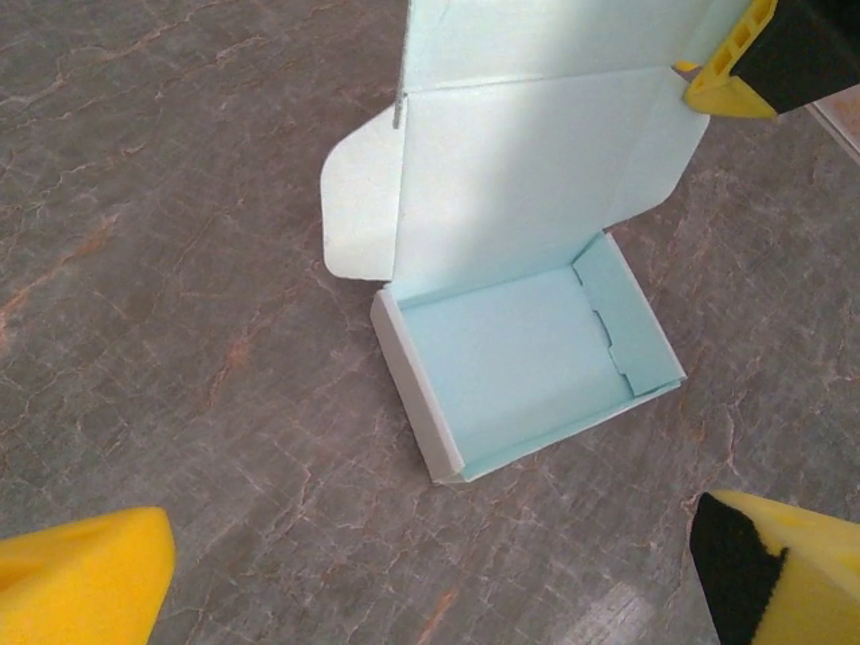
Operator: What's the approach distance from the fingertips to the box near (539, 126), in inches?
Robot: Roughly 7 inches.
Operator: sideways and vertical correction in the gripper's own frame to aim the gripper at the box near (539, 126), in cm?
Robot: Shift 5 centimeters right and 5 centimeters up.
